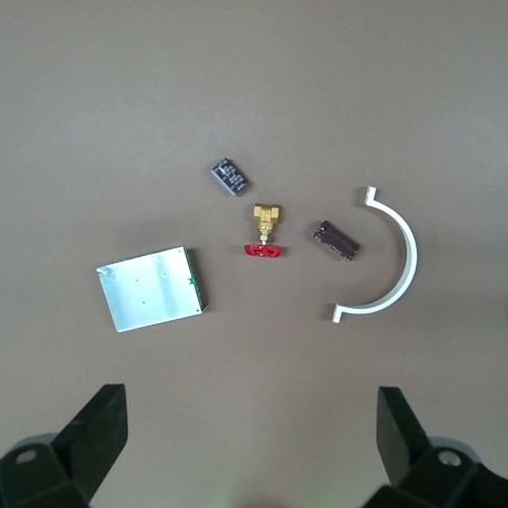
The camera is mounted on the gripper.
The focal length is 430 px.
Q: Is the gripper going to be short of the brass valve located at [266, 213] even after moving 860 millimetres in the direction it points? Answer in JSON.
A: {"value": false}
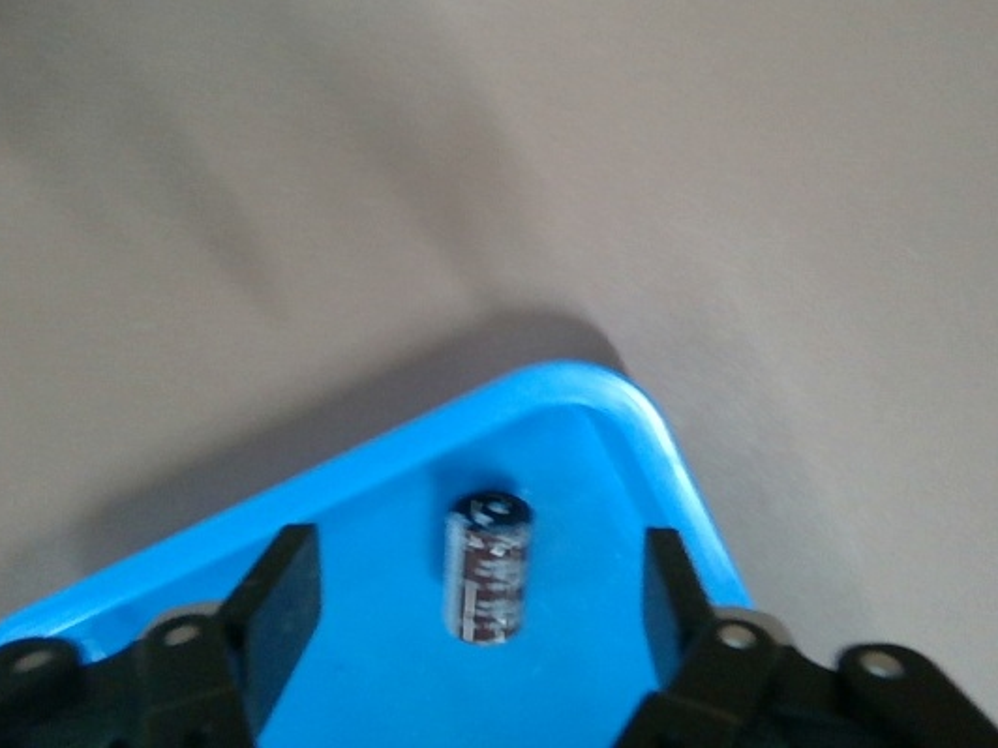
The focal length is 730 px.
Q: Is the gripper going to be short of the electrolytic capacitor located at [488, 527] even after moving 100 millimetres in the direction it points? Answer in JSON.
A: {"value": false}
